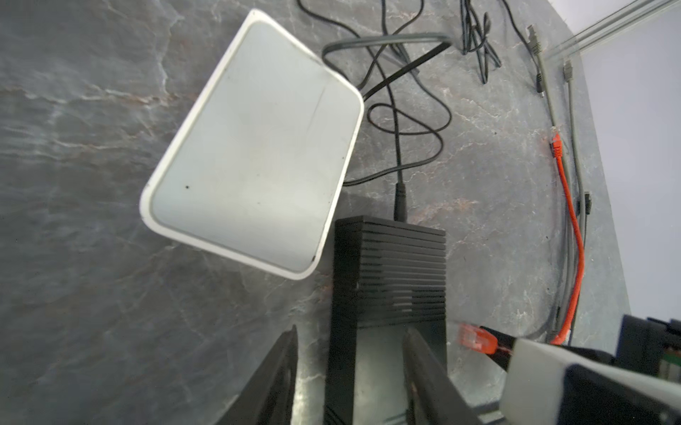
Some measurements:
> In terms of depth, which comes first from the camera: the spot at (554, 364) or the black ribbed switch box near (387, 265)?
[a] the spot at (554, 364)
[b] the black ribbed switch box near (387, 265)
a
